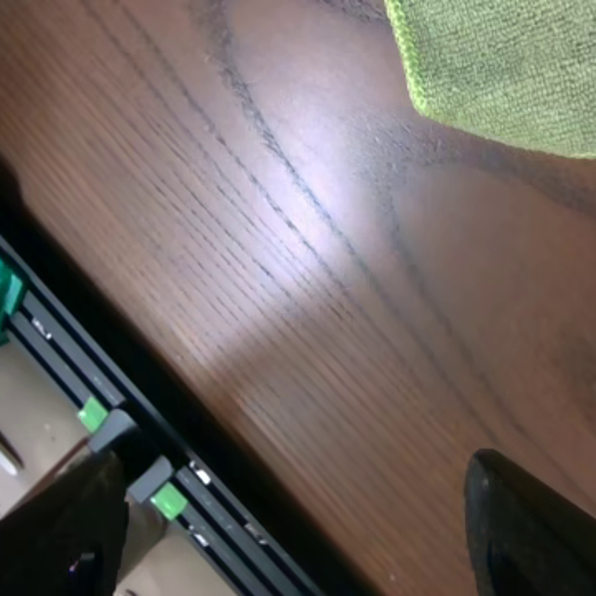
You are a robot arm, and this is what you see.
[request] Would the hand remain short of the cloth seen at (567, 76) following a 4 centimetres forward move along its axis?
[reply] Yes
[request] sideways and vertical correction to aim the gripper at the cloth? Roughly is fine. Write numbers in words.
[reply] Eight centimetres to the right, six centimetres up
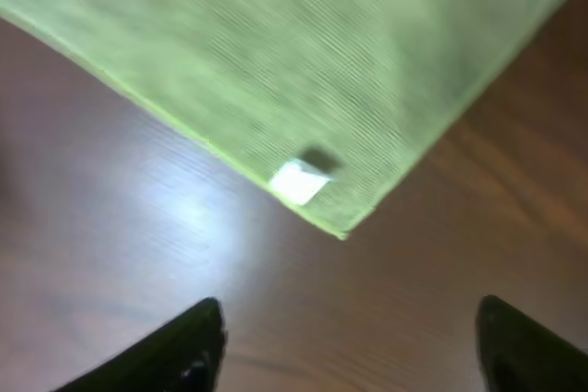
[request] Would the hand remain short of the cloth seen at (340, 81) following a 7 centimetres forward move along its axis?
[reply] Yes
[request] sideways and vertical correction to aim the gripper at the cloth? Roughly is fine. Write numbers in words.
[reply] Zero centimetres to the left, five centimetres up
